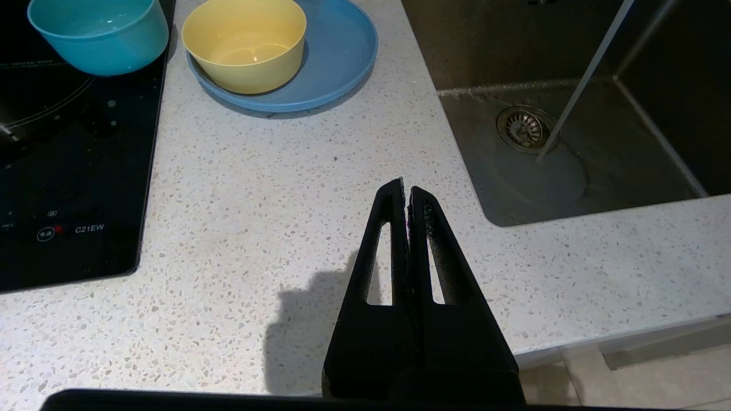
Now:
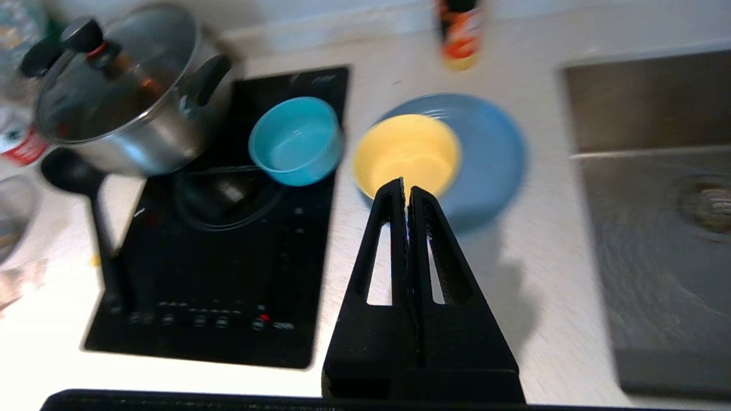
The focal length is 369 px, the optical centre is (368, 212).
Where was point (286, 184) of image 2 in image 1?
[92, 73]
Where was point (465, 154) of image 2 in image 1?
[315, 44]
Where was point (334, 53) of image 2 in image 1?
out of view
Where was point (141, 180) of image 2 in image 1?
out of view
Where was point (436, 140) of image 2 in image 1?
[282, 23]
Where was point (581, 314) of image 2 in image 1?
[443, 170]
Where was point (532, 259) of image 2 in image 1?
[392, 129]
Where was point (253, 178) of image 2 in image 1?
[43, 74]
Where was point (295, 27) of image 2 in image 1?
out of view
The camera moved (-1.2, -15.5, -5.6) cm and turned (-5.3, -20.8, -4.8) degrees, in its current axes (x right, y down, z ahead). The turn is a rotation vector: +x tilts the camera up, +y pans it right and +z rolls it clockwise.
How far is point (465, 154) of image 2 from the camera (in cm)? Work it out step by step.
Match in image 1: (315, 44)
Lens distortion: small
Without the rotation = (315, 44) rotated by (5.3, 20.8, 4.8) degrees = (468, -2)
Parallax in y = -2 − 154 = -156 px
Pixels from centre = -2 − 212 = -214 px
Depth = (focal length × move down − pixels from centre × move ahead) ÷ parallax = (369 × (-15.5) − (-214) × (-5.6)) ÷ (-156) = (-5719.5 − 1198.4) ÷ (-156) = -6917.9 ÷ (-156) = 44.3 cm
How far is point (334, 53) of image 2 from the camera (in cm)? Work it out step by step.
Match in image 1: out of view, so can't triangulate
Depth by eye ≈ 56.9 cm
